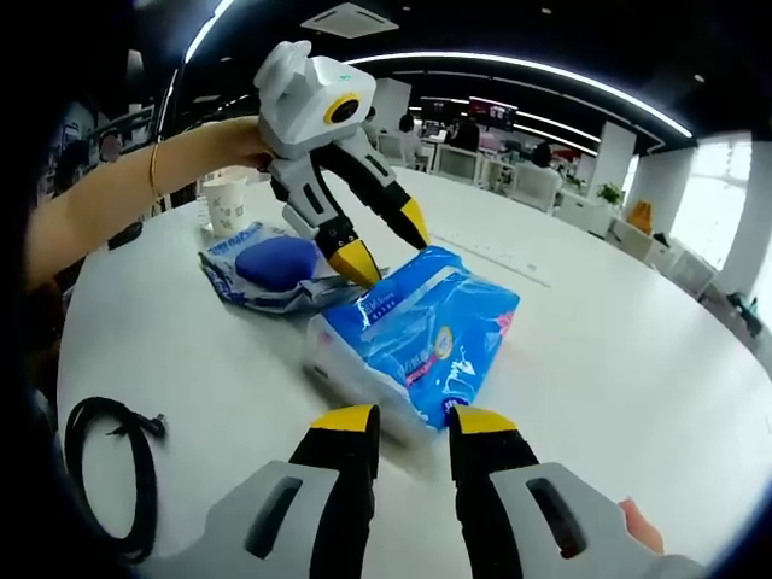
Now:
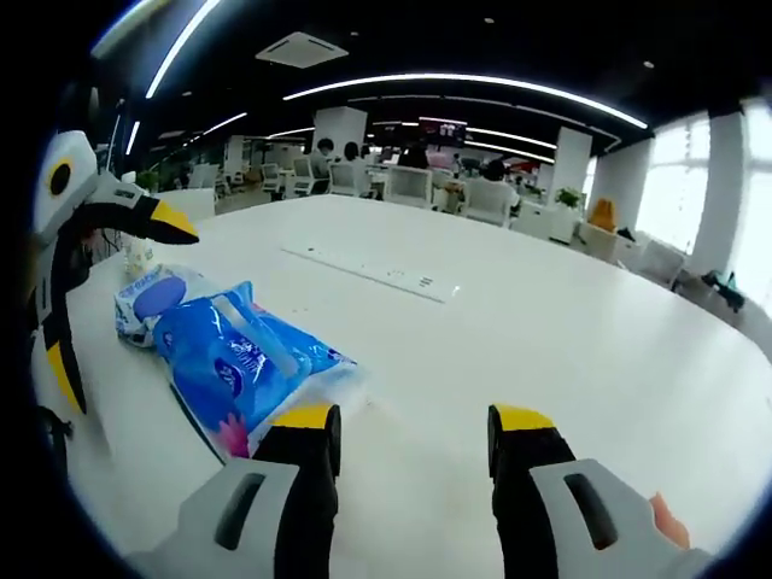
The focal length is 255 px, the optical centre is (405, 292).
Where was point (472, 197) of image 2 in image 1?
[519, 182]
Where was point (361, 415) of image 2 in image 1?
[533, 371]
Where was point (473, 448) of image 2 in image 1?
[598, 394]
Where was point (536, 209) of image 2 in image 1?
[578, 201]
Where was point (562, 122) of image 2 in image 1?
[608, 117]
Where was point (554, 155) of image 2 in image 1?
[597, 147]
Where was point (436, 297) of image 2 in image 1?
[542, 281]
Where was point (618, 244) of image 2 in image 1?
[653, 247]
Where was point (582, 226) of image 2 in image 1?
[617, 223]
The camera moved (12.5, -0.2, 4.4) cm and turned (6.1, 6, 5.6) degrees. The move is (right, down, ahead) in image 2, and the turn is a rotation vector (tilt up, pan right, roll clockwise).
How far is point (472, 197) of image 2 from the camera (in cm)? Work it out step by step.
Same point in image 1: (519, 182)
Lens distortion: too large to triangulate
Depth by eye ≈ 244.3 cm
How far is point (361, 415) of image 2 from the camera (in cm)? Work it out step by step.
Same point in image 1: (533, 371)
Lens distortion: too large to triangulate
Depth by eye ≈ 15.1 cm
